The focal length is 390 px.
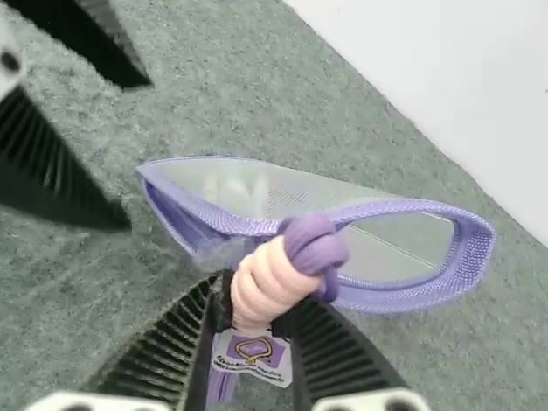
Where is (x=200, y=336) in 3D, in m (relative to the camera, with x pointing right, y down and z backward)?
(-0.018, 0.032, -0.098)

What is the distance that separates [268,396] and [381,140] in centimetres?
31.0

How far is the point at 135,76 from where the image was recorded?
156 millimetres

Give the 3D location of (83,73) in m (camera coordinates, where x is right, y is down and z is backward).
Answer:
(-0.153, -0.106, -0.321)

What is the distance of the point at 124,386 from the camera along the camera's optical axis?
7.9 cm

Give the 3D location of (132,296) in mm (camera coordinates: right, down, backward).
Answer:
(-91, 59, -256)

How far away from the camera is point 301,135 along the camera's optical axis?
0.401m

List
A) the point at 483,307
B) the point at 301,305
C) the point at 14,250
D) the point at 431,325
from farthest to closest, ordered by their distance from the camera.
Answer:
the point at 483,307 > the point at 431,325 > the point at 14,250 > the point at 301,305

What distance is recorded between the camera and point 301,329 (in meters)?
0.103

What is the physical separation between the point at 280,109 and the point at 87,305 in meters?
0.258

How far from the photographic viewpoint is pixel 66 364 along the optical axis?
22.4 centimetres

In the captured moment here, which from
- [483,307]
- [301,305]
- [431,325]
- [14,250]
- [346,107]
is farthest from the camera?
[346,107]

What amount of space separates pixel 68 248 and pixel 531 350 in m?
0.434

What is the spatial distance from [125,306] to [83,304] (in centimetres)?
2.4

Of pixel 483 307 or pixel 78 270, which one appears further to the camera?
pixel 483 307

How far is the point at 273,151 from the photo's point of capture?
0.373 m

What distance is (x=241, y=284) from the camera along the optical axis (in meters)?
0.109

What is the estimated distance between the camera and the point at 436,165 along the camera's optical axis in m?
0.482

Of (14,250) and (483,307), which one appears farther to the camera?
(483,307)

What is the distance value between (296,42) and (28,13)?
39.2 centimetres

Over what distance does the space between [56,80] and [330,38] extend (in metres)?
0.332

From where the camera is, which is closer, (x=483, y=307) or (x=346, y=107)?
(x=483, y=307)

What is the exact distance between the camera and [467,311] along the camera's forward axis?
38.2cm
